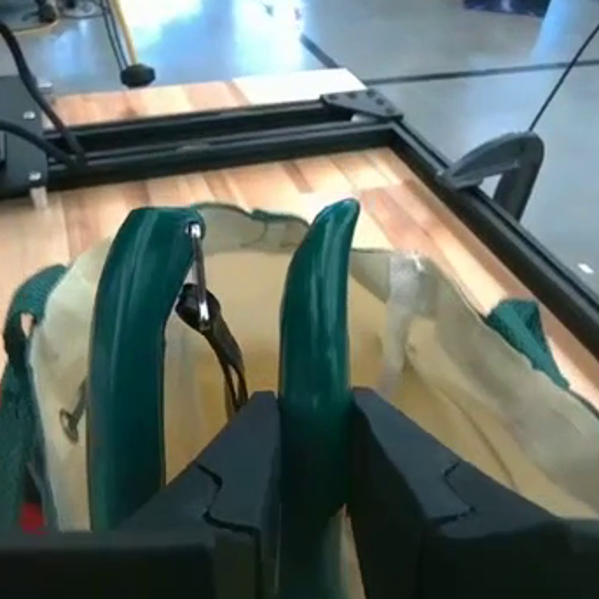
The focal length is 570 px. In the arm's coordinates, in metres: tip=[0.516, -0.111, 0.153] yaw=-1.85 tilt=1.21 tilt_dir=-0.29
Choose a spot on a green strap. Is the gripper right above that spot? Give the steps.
Green strap: pixel (13, 435)
Spot straight below the gripper: (309, 413)
Error right in the image ≈ -0.081 m
Error up in the image ≈ 0.031 m (measured in the arm's xy plane; from this camera angle, the point appears below the landing spot)
Image right, in the arm's axes = (cos(yaw), sin(yaw)) = (cos(-1.85), sin(-1.85)) = (-0.276, -0.961)
Image up, in the arm's axes = (-sin(yaw), cos(yaw)) = (0.961, -0.276)
Move = error right * image right + error up * image up = -0.081 * (-0.276, -0.961) + 0.031 * (0.961, -0.276) = (0.052, 0.069) m
New position = tip + move = (0.516, -0.111) + (0.052, 0.069) = (0.568, -0.042) m
Distance to move = sqrt(0.052^2 + 0.069^2) = 0.086 m
Lined up (within 0.02 m)? 0.086 >= 0.02, so no
